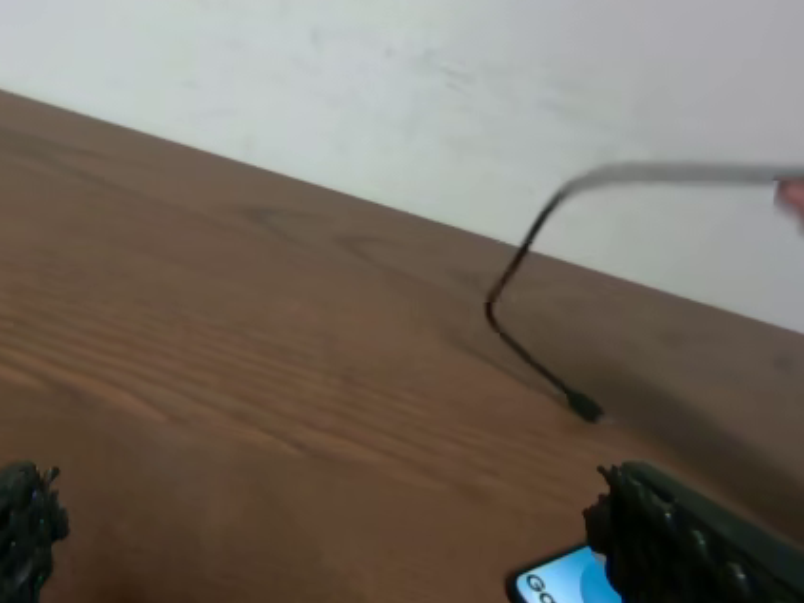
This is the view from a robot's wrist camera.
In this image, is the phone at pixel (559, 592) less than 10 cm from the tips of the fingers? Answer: no
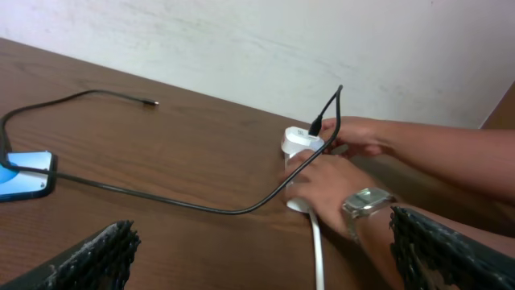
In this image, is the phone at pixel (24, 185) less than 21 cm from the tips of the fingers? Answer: no
